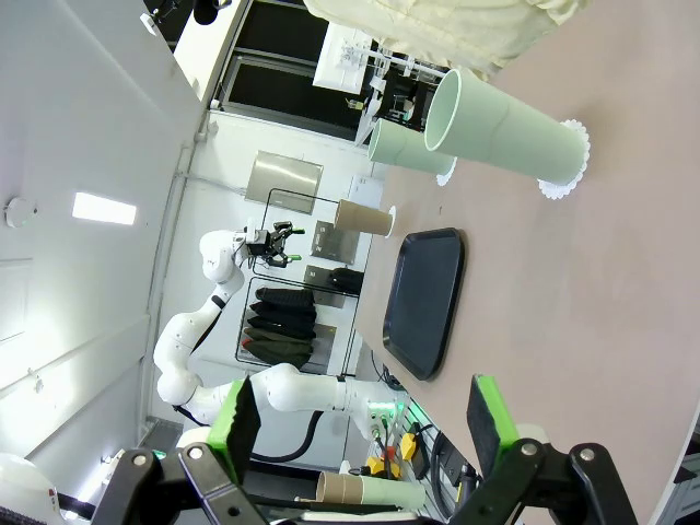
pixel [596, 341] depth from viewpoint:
1 foot
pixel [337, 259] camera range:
15 feet
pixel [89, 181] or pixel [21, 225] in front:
pixel [21, 225]
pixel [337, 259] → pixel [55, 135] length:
11 feet
